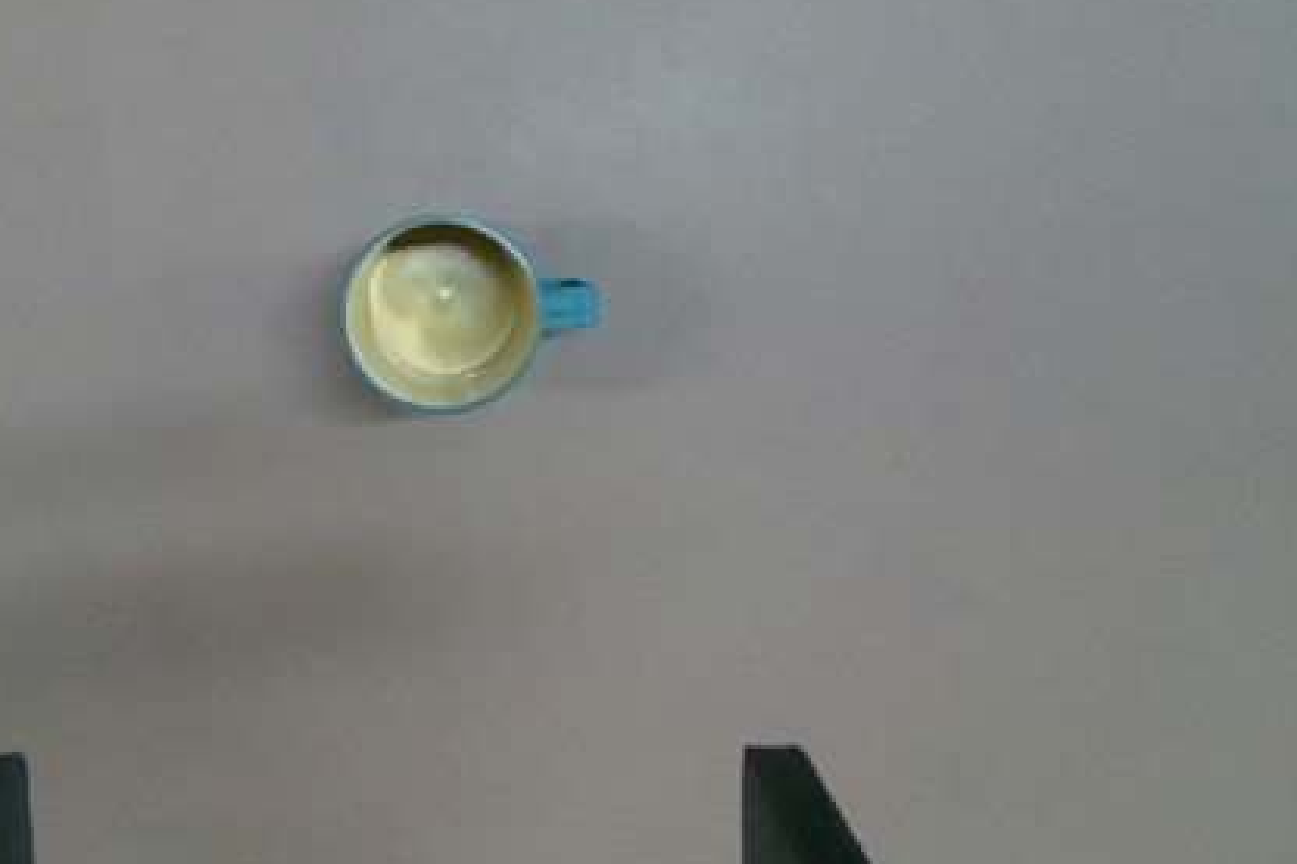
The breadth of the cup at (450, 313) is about 9cm.
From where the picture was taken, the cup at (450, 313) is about 58cm away.
